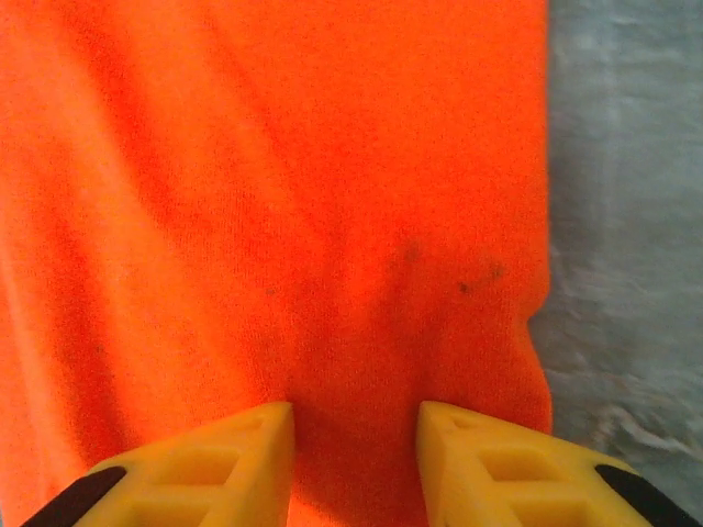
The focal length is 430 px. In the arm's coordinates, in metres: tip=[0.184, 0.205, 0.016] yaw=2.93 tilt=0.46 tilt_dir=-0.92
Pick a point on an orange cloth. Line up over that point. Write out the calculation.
Orange cloth: at (267, 200)
Going straight down, the gripper lands at: (357, 421)
Gap right in the picture ≈ -0.020 m
Gap up in the picture ≈ 0.048 m
Picture right, in the arm's axes = (cos(yaw), sin(yaw)) = (cos(2.93), sin(2.93)) = (-0.978, 0.210)
Picture up, in the arm's axes = (-sin(yaw), cos(yaw)) = (-0.210, -0.978)
Move = gap right * picture right + gap up * picture up = -0.020 * (-0.978, 0.210) + 0.048 * (-0.210, -0.978) = (0.009, -0.051) m
New position = tip + move = (0.184, 0.205) + (0.009, -0.051) = (0.193, 0.154) m
Length of the move = sqrt(0.009^2 + (-0.051)^2) = 0.052 m
Lined up before moving (within 0.02 m)? 0.052 >= 0.02, so no
